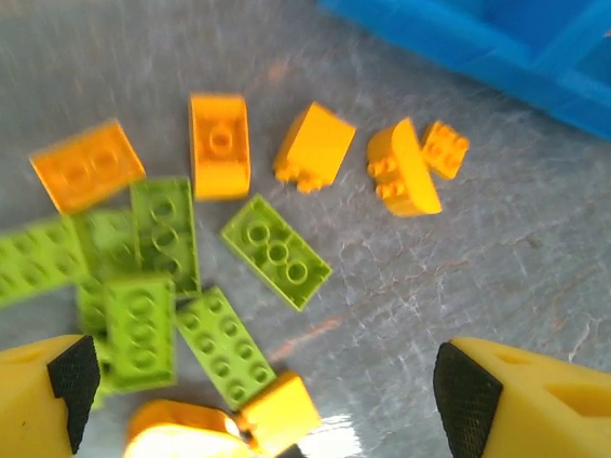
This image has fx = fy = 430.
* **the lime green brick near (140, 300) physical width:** 3 cm.
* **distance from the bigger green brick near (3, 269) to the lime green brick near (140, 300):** 7 cm.
